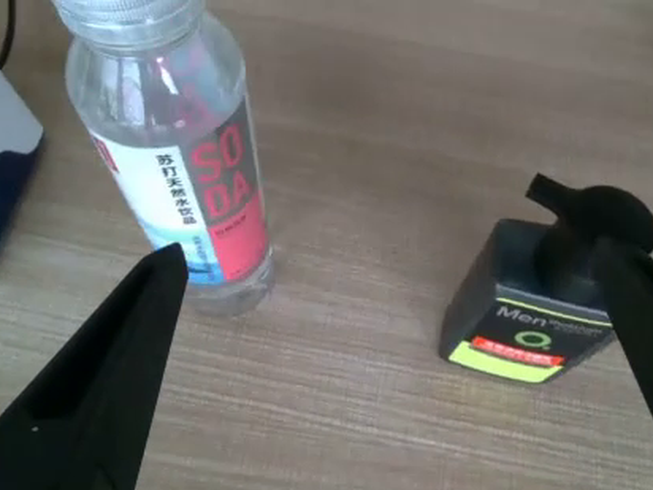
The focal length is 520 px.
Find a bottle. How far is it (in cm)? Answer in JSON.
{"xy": [154, 68], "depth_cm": 14.9}
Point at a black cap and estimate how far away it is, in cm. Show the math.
Pixel: (598, 211)
Edges: (577, 303), (597, 186)
Span in the image = √((597 - 577)² + (303 - 186)²) = 119 px
Real span ≈ 4.4 cm
Depth = focal length × real span / span in the image = 520 × 4.4 / 119 = 19.2 cm
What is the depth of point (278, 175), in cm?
34.6
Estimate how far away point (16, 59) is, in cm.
37.0
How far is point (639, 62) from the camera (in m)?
0.422
